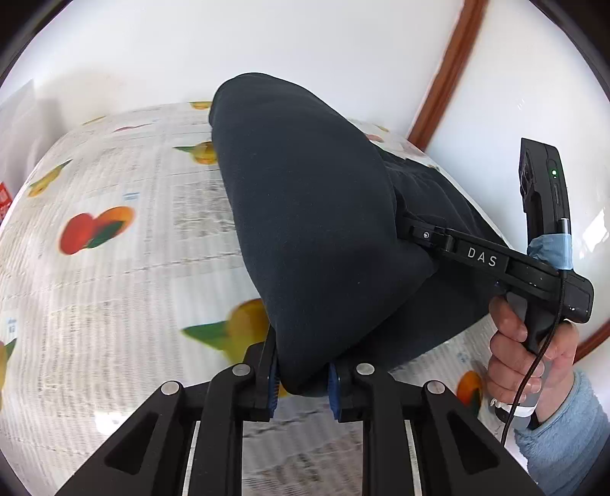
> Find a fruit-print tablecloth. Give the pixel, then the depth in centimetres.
(114, 274), 13.0cm
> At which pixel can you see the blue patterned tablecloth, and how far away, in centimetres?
I can't tell, because I don't see any blue patterned tablecloth.
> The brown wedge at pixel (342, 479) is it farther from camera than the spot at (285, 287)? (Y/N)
I don't see a brown wedge.
